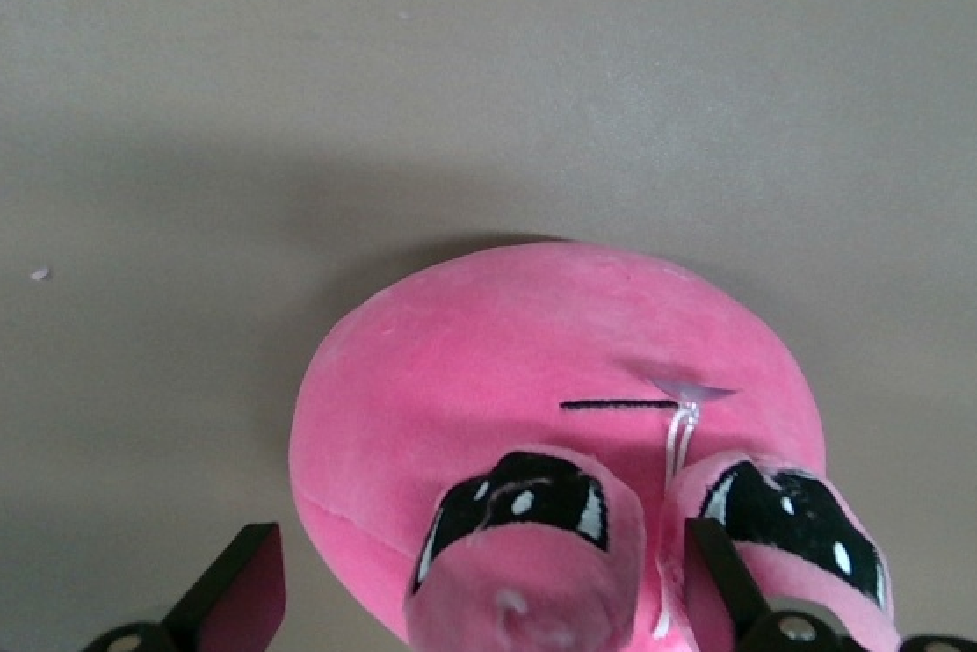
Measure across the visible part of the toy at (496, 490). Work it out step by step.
Actual size: about 16.5 cm
Endpoints: (306, 528), (821, 427)
Size in pixels = sqrt((821 - 306)^2 + (528 - 427)^2) = 525 px
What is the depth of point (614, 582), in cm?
13.1
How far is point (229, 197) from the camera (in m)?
0.287
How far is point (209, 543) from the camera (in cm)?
31.8
